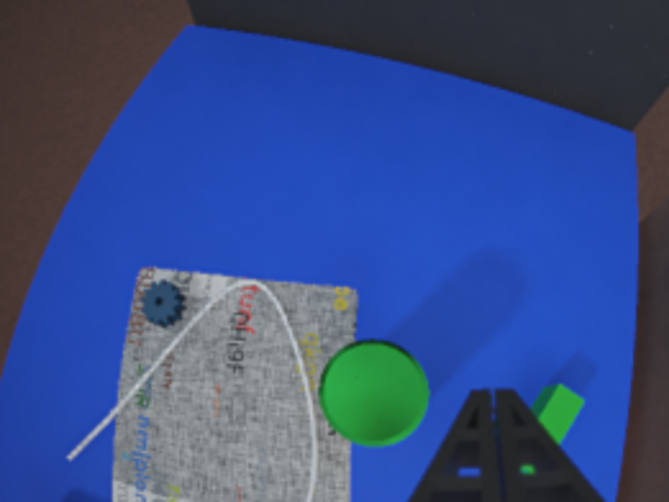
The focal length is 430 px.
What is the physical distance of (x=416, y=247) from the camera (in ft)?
1.330

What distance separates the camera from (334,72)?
0.497m

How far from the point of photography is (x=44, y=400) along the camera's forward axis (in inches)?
14.82

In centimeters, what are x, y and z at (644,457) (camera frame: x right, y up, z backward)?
(39.8, -29.7, -43.1)

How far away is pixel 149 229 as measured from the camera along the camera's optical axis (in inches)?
17.17

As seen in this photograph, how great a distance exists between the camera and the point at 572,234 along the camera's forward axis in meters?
0.396

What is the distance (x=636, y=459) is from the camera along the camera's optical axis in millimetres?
447

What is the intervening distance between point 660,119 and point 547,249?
173.1 centimetres

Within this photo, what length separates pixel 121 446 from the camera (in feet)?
1.170

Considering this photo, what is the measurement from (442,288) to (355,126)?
202 millimetres

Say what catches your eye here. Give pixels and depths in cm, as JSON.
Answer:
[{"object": "can", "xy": [372, 393], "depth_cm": 24.4}, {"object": "gear", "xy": [162, 303], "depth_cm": 38.4}, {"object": "block", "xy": [554, 411], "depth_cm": 30.0}]

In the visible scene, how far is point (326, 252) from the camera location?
41.1cm

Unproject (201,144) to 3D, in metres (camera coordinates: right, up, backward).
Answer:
(-0.156, 0.116, -0.470)
